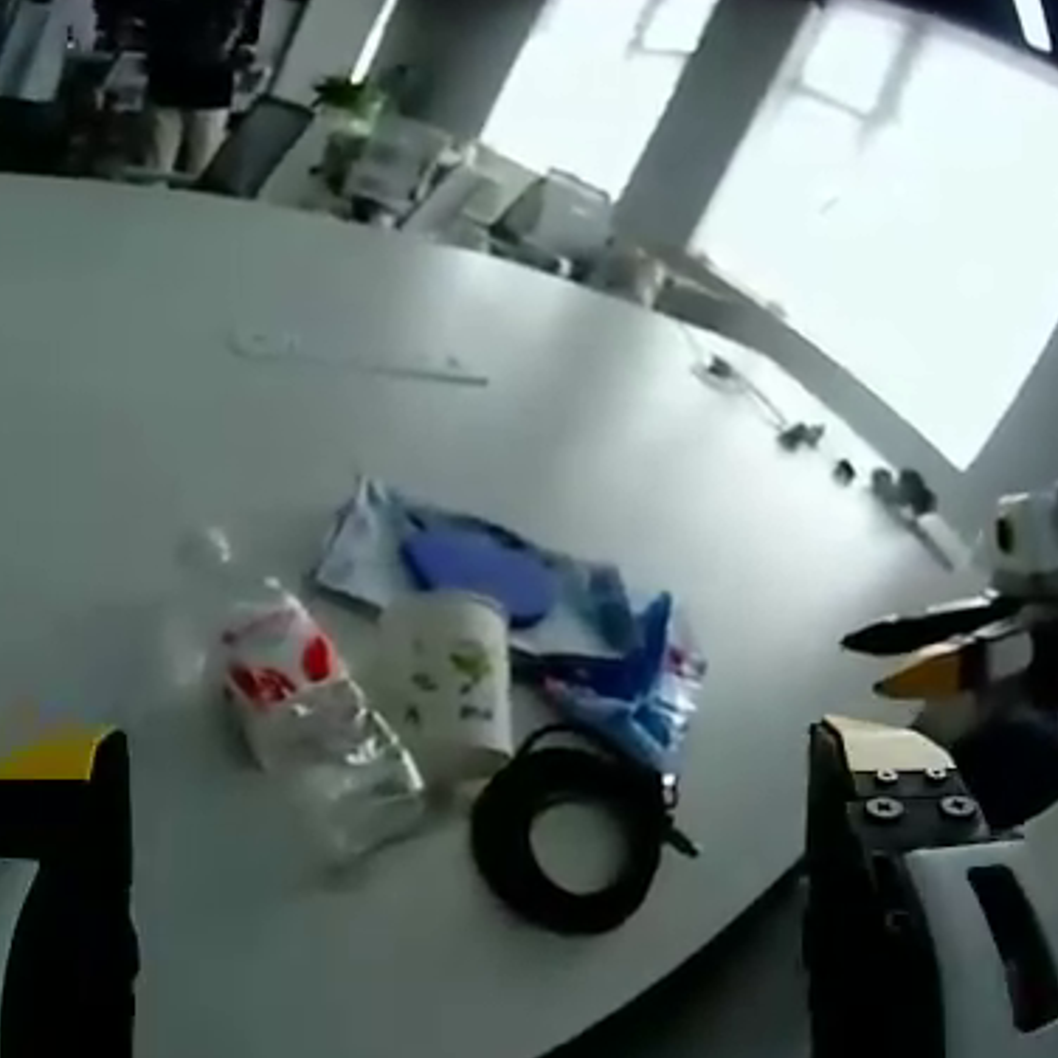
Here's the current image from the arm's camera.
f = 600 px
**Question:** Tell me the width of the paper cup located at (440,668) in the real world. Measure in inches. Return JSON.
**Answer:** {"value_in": 2.4}

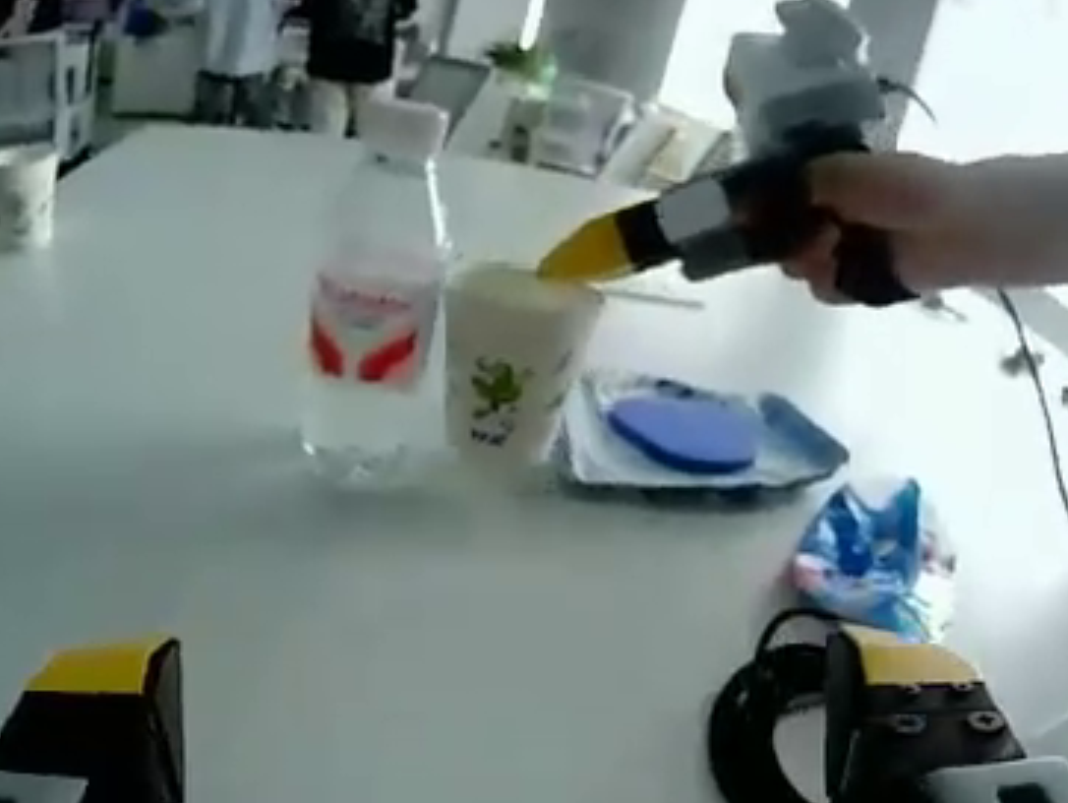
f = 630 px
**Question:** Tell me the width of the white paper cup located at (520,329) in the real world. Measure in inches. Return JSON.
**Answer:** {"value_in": 2.3}

